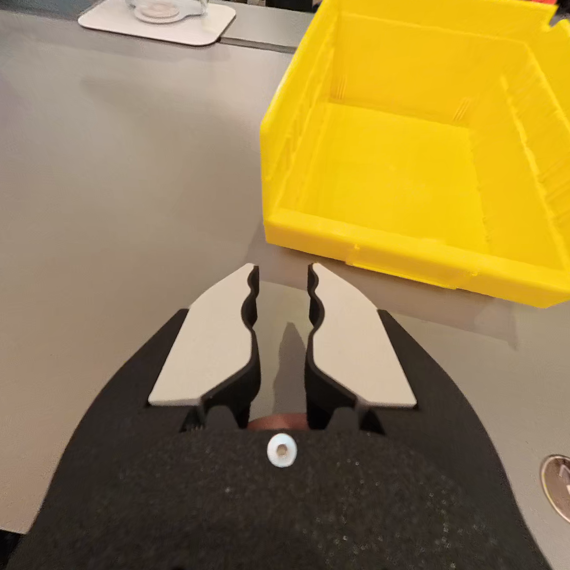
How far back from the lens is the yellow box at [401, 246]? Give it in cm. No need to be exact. 15 cm
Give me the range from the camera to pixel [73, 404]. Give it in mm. 149 mm
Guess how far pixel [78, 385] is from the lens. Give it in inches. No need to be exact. 6 in
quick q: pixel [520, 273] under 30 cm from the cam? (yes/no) yes
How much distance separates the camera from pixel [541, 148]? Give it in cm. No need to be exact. 20 cm
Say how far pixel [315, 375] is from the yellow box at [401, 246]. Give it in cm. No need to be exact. 12 cm
